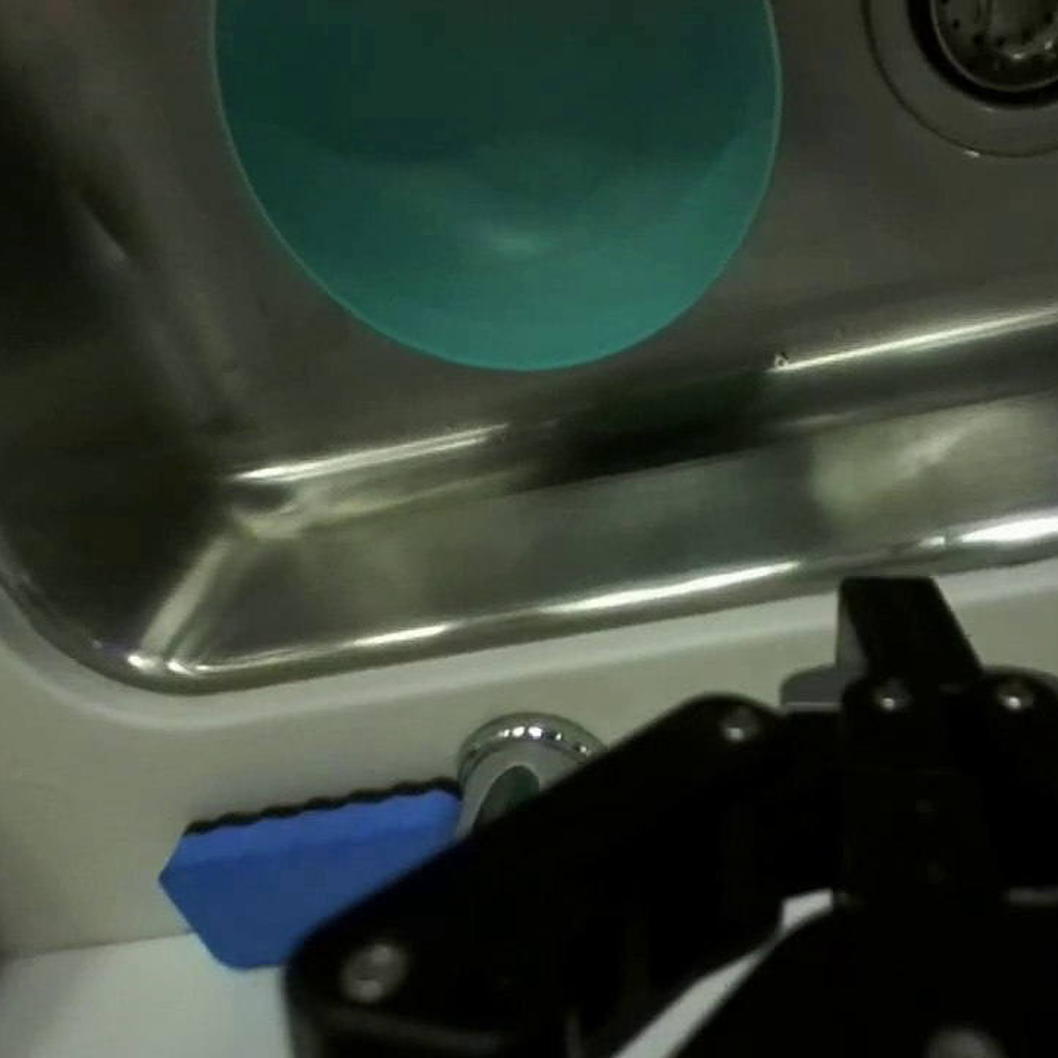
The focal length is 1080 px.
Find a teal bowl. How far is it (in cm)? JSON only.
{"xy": [507, 152], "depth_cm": 39.5}
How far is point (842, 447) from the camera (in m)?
0.40
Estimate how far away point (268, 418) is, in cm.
43.6
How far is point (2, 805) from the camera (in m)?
0.39
